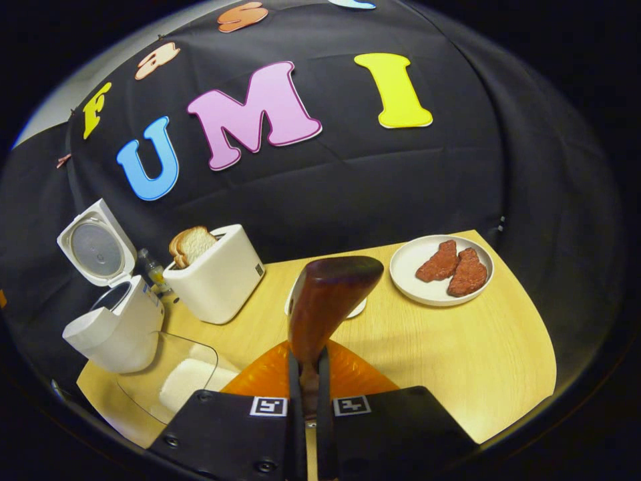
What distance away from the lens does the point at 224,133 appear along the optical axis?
50.9cm

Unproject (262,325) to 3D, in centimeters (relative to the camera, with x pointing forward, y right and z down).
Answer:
(37.6, -11.1, 18.6)

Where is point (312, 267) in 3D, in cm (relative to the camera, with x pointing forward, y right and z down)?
(8.1, -0.3, 1.2)

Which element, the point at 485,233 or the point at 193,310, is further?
the point at 485,233

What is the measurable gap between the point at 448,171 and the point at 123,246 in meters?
0.927

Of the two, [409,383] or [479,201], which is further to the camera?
[479,201]

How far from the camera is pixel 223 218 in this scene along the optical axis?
649mm

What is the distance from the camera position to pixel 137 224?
634mm

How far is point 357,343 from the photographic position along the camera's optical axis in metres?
0.281

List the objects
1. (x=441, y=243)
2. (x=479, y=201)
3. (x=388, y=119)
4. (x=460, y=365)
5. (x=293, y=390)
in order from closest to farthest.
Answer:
1. (x=293, y=390)
2. (x=460, y=365)
3. (x=441, y=243)
4. (x=388, y=119)
5. (x=479, y=201)

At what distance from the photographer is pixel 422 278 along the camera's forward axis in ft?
1.128

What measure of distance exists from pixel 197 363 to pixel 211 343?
68 millimetres

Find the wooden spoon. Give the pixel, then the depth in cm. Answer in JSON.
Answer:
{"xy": [329, 300], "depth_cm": 7.9}

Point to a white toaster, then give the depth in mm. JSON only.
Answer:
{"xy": [215, 277], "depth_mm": 385}

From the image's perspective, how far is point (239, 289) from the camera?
440 mm

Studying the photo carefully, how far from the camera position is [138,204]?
60.2 centimetres

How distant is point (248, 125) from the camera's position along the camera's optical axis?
1.617 feet

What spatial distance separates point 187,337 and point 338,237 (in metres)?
0.524

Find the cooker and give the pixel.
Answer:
[112,327]

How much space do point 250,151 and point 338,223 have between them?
0.350 meters
